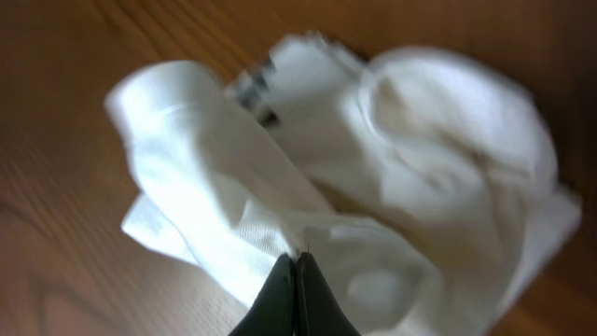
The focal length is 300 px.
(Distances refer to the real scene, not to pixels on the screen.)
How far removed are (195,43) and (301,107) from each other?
0.364ft

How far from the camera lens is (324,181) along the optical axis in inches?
8.29

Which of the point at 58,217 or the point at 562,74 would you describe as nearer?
the point at 562,74

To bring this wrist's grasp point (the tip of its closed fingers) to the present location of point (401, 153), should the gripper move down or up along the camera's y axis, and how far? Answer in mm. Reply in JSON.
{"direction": "up", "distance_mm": 44}

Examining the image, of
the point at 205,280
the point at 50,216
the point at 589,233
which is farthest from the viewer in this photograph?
the point at 50,216

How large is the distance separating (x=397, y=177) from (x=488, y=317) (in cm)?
9.9

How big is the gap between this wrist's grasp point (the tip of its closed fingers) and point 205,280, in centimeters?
15.6

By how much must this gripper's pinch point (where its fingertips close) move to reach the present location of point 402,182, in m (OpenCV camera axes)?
(0.071, -0.024, 0.106)

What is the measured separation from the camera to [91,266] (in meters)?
0.254

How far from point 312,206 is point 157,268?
0.140 meters

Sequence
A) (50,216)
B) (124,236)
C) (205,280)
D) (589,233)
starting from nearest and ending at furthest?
(589,233), (205,280), (124,236), (50,216)

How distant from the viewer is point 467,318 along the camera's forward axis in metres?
0.184

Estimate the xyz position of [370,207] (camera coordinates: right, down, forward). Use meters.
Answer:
(0.050, 0.027, 0.202)

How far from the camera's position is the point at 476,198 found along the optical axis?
18.8cm

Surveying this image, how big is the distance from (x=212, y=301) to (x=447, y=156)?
0.193 meters

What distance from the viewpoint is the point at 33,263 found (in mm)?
269

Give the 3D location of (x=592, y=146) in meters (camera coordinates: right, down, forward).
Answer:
(0.175, -0.012, 0.177)

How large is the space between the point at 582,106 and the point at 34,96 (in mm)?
443

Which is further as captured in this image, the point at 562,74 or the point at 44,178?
the point at 44,178

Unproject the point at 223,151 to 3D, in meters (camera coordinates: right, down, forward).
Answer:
(-0.042, -0.009, 0.175)

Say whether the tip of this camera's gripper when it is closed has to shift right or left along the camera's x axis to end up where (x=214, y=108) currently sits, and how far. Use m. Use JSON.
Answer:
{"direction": "left", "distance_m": 0.049}

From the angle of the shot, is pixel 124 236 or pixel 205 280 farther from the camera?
pixel 124 236

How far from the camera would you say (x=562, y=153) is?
180 mm

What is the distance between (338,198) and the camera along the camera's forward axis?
206 mm

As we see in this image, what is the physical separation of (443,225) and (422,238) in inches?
0.62

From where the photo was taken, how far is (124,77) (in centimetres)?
26.8

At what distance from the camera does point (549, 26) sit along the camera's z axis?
0.190m
